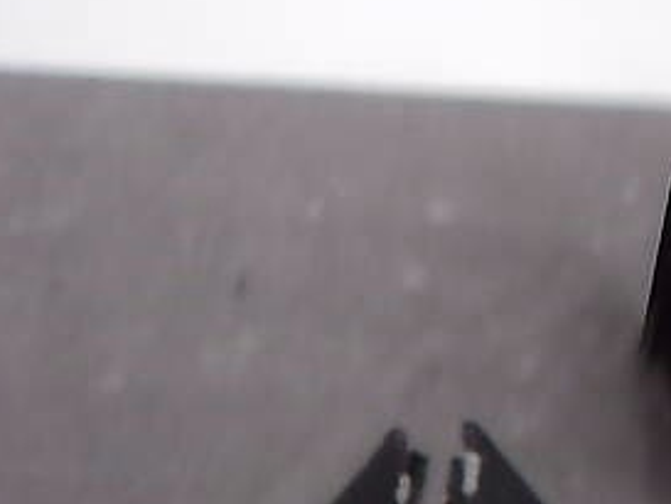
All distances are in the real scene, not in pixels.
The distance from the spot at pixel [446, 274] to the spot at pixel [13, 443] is 20.0 centimetres.
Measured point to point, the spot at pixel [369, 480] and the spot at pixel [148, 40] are 64.9 centimetres apart.
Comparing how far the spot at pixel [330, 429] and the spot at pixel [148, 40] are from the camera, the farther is the spot at pixel [148, 40].
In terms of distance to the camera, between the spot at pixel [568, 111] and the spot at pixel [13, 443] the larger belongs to the spot at pixel [568, 111].
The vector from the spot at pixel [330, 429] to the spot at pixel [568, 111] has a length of 37.7 centimetres.
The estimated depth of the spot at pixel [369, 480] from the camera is 11.3 centimetres.
